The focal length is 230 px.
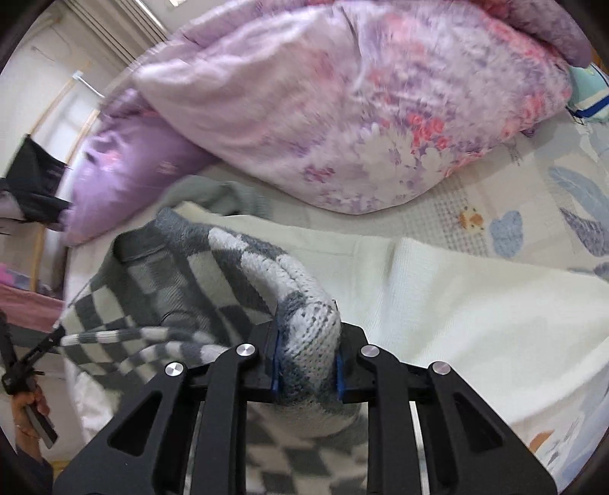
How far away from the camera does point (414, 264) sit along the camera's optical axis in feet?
0.81

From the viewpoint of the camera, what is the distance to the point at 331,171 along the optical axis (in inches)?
11.36

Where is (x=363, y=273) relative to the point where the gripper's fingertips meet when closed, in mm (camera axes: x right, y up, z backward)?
(66, 7, -131)

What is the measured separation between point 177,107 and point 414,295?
1.581 feet

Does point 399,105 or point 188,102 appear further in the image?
point 188,102

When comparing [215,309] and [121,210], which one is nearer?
[215,309]

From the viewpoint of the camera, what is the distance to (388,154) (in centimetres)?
26.0

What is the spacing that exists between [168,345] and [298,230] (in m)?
0.20

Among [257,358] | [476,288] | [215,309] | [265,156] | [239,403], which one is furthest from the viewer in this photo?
[265,156]

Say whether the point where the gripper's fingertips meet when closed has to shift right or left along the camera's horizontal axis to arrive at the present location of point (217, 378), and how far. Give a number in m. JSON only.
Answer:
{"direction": "left", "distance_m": 0.028}

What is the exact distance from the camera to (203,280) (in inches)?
6.44

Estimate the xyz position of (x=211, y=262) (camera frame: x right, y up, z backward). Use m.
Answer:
(-0.068, -0.011, -0.160)

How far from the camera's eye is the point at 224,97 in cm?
30.3

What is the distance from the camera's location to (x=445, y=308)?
0.728 feet

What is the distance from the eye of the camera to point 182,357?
0.16 meters

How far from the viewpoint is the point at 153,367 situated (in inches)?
6.59

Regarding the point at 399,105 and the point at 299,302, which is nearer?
the point at 299,302

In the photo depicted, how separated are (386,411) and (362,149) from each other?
10.86 inches

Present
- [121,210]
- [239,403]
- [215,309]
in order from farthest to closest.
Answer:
[121,210], [215,309], [239,403]

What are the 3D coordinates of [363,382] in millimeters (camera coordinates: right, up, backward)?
(19, -44, -66)

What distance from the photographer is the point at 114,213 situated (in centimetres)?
45.9

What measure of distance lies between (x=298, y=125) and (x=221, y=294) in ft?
0.81

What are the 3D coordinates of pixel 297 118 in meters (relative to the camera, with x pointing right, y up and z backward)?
(-0.011, 0.179, -0.292)

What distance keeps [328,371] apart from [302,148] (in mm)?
281

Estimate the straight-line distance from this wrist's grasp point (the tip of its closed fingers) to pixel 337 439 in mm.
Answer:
114

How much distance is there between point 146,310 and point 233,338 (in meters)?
0.09

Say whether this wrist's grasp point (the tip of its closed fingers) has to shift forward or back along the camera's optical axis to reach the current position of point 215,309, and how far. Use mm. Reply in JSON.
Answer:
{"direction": "forward", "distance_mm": 37}
